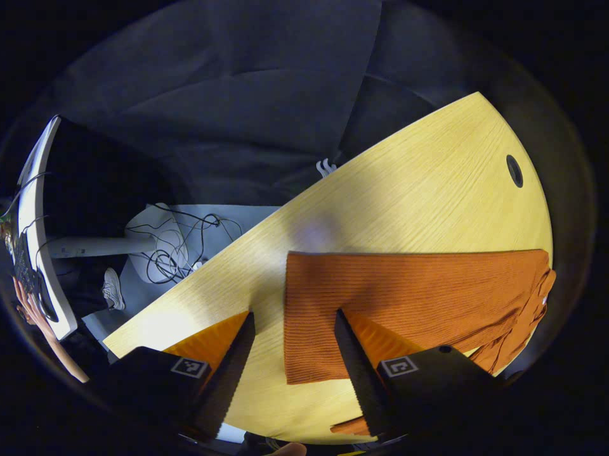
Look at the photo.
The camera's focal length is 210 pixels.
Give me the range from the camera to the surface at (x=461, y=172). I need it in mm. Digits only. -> 149
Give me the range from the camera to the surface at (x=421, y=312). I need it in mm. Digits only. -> 135
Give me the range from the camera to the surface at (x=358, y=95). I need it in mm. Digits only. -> 356
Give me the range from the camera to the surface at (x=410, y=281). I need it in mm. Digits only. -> 136
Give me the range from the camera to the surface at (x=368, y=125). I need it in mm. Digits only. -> 477
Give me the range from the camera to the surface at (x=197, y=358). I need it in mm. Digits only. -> 70
